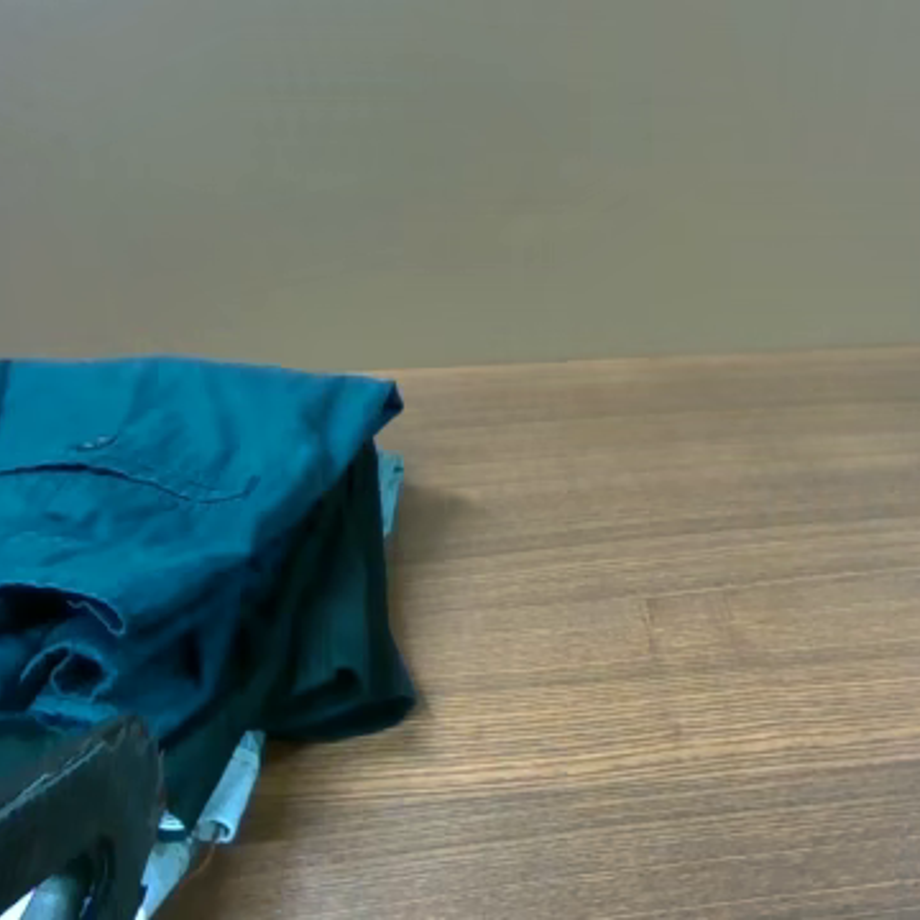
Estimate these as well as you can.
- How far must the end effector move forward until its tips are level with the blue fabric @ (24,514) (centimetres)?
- 17.6 centimetres along the approach axis.
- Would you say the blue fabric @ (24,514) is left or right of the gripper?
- That's left.
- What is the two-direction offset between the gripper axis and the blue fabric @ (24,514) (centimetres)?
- The gripper should go 18.8 centimetres to the left and 6.9 centimetres down.
